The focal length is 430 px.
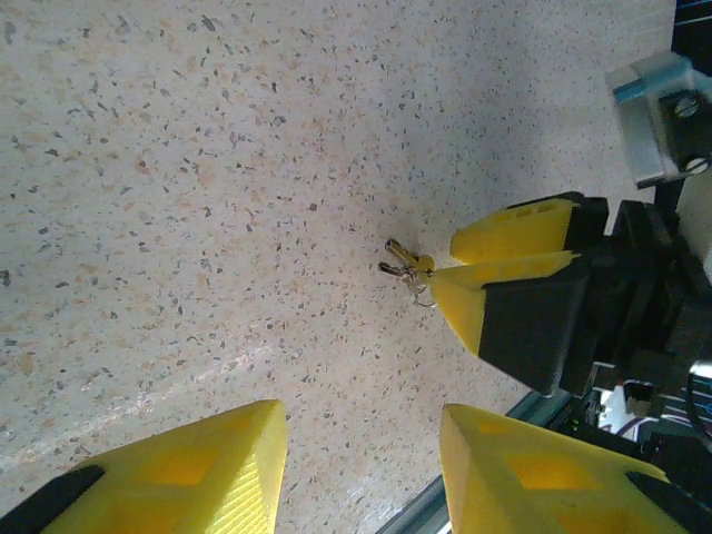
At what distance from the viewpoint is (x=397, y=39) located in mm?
199

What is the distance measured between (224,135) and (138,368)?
0.274 ft

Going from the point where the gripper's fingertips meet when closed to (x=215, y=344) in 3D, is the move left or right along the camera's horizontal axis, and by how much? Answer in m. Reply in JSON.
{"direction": "left", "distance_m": 0.053}

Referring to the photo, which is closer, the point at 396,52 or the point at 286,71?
the point at 286,71

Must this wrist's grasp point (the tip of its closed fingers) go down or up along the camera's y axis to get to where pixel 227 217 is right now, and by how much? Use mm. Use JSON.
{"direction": "up", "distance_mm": 52}

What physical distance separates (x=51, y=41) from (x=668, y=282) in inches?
8.08

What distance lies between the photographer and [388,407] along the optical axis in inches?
9.24

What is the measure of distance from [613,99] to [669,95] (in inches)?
0.67

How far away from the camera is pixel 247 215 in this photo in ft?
0.525

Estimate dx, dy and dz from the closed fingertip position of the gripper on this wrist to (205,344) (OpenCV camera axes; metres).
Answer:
(-0.056, -0.006, 0.063)

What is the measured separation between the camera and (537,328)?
169 mm

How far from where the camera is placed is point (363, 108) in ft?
0.625

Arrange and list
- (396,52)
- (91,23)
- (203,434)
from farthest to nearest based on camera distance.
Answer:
(396,52) → (91,23) → (203,434)

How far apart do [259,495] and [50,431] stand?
0.299ft

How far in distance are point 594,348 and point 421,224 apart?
10.1 cm

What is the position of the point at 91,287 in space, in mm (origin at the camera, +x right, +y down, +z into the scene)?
(-79, 6, 128)

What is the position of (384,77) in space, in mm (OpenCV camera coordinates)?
(13, -86, 197)

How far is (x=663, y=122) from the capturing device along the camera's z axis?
14.2cm

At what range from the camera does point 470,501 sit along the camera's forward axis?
0.230ft

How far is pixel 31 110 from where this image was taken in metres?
0.112

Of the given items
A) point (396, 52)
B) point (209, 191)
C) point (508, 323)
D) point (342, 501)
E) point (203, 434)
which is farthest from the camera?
point (342, 501)

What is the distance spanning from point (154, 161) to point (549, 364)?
164mm

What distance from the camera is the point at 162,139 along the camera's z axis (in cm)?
13.6

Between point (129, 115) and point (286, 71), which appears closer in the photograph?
point (129, 115)

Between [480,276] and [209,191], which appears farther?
[480,276]

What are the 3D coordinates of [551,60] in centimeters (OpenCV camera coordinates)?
(13.8, -14.6, 30.4)

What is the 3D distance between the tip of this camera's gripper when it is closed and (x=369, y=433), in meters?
0.144
